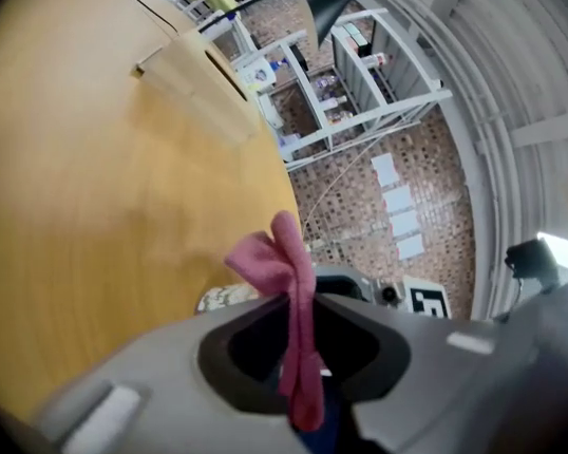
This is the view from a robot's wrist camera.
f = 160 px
What's the range from the camera to the pink cloth @ (289,264) (inches)? 4.3 in
Check: the spot at pixel (194,238) nearer than 5 in to camera? Yes or no? No
which of the spot at pixel (406,94) and the spot at pixel (299,88) does the camera see from farther away The spot at pixel (299,88)
From the pink cloth @ (289,264), how far is the spot at pixel (391,118) (inches)? 53.4 in
What's the depth to the spot at pixel (335,228) (inches)? 58.7 in
Depth check: which is nearer the camera, the spot at pixel (373,267) or the spot at pixel (391,118)? The spot at pixel (391,118)
Depth to the spot at pixel (172,138), please. [inches] 7.4 in
Distance from the spot at pixel (373,267) to the spot at pixel (299,88) (inches)? 79.4 in
